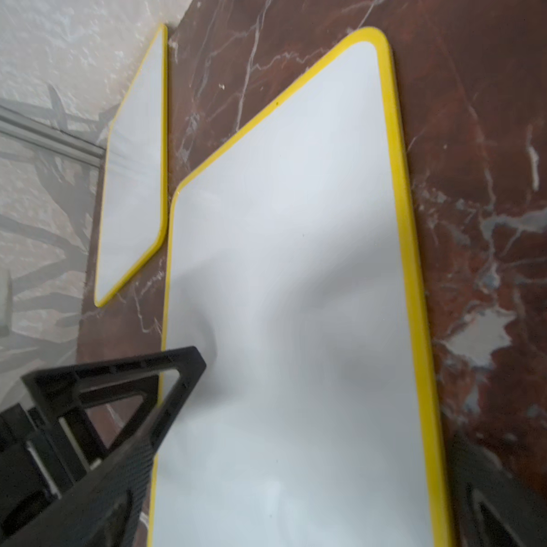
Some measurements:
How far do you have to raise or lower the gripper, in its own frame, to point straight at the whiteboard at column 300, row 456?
down: 4.2 cm

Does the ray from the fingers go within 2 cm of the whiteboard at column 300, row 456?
no

